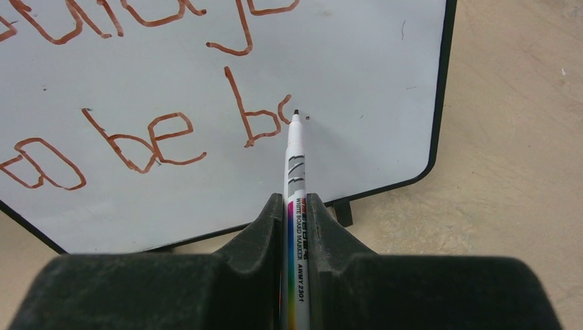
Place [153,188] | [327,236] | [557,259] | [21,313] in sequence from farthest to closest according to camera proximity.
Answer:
[557,259]
[153,188]
[327,236]
[21,313]

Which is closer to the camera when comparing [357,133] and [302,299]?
[302,299]

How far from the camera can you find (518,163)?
28.5 centimetres

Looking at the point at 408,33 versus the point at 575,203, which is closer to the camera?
the point at 408,33

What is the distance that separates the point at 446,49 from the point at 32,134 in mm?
237

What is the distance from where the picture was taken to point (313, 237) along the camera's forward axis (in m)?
0.096

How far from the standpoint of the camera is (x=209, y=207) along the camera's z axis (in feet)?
0.743

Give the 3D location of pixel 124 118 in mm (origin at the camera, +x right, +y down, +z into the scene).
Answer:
(-94, -26, 175)

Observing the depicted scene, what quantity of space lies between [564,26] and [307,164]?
330mm

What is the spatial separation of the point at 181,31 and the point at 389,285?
0.153 m

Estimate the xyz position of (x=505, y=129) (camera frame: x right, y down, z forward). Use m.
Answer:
(0.208, -0.034, 0.293)

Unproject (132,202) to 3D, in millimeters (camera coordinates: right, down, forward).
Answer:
(-110, 26, 216)

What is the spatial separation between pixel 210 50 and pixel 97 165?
0.348ft

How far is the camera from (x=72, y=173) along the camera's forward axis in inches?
7.73

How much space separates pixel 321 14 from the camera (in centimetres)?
15.0

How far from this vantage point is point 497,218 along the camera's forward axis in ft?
0.901

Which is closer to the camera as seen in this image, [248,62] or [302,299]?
[302,299]

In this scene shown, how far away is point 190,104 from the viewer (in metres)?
0.174

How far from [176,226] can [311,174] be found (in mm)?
111

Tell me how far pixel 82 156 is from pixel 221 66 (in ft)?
0.342

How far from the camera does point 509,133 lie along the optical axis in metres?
0.292

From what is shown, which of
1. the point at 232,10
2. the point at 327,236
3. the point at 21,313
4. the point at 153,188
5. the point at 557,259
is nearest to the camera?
the point at 21,313

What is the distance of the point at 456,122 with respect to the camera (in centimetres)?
29.5
